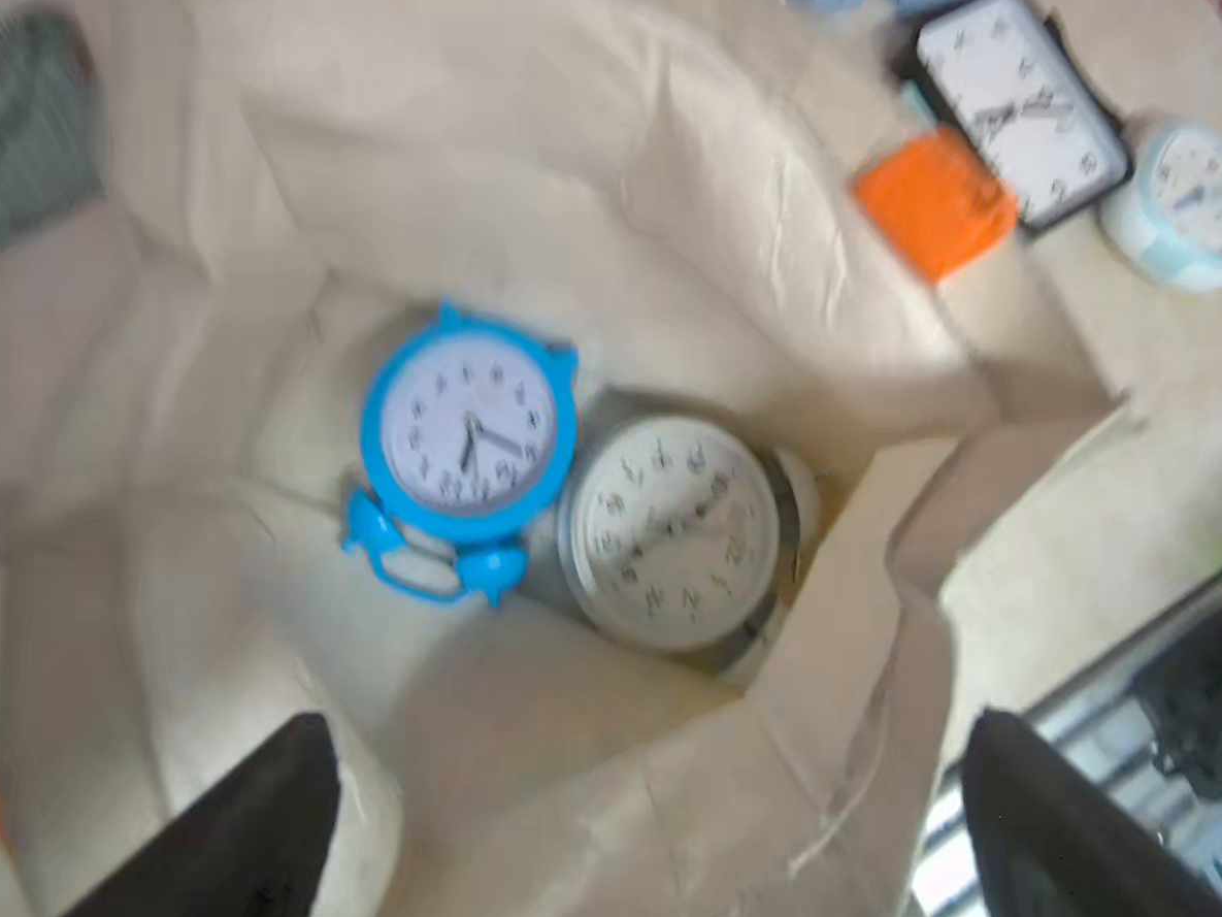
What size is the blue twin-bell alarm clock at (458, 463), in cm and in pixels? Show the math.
Actual span ~ 13.9 cm
Opposite edges: (415, 595), (505, 325)
Span in pixels = sqrt((505 - 415)**2 + (595 - 325)**2) = 285 px
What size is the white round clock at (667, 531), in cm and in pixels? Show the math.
Actual span ~ 10.9 cm
Opposite edges: (566, 493), (775, 572)
Span in pixels = sqrt((775 - 566)**2 + (572 - 493)**2) = 223 px
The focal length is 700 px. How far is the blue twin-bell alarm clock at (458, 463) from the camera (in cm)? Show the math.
Depth = focal length * actual span / span in pixels = 700 * 13.9 / 285 = 34.1 cm
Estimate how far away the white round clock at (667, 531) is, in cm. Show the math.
Depth = focal length * actual span / span in pixels = 700 * 10.9 / 223 = 34.2 cm
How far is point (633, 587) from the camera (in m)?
0.340
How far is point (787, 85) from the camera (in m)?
0.209
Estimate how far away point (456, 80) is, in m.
0.238
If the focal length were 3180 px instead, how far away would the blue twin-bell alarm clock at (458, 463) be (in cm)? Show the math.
Depth = focal length * actual span / span in pixels = 3180 * 13.9 / 285 = 155.1 cm
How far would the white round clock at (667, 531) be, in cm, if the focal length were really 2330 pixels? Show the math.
Depth = focal length * actual span / span in pixels = 2330 * 10.9 / 223 = 113.9 cm
